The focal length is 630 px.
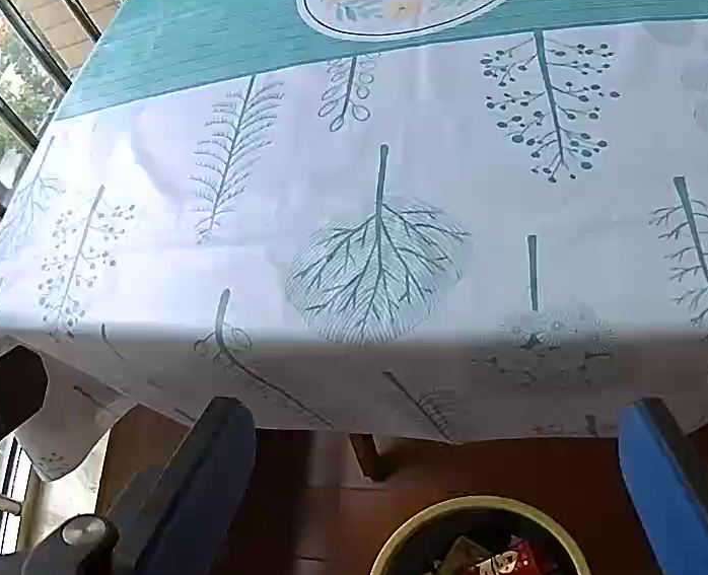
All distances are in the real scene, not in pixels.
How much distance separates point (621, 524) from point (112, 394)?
67.6 centimetres

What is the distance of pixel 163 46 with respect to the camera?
1.700 ft

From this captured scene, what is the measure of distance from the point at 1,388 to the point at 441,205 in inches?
9.69

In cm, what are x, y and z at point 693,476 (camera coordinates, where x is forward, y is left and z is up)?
(8.6, -5.3, -3.1)

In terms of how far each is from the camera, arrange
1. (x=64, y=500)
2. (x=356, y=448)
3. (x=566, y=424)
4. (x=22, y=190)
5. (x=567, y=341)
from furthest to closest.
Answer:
1. (x=356, y=448)
2. (x=64, y=500)
3. (x=22, y=190)
4. (x=566, y=424)
5. (x=567, y=341)

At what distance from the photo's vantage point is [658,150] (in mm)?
300

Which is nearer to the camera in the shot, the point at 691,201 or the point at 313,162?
the point at 691,201

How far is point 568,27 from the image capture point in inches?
14.43

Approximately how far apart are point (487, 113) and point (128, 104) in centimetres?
30.5

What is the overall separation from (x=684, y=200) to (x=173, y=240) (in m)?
0.299

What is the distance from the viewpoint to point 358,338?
1.011 feet

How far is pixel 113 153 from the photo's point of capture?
0.459 m

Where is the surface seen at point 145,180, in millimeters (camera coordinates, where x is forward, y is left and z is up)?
(428, 151, 74)

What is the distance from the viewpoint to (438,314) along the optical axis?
298mm

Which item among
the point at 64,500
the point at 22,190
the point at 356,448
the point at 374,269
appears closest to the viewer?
the point at 374,269

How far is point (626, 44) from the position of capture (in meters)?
0.343

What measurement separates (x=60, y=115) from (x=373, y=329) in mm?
399

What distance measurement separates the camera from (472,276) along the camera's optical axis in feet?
0.995

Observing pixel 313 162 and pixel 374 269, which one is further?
pixel 313 162

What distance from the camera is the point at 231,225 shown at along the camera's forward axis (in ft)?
1.231

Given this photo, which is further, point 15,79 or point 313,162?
point 15,79

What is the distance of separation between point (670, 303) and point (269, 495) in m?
0.845

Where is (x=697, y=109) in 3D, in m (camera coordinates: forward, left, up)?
(0.304, -0.191, 0.099)
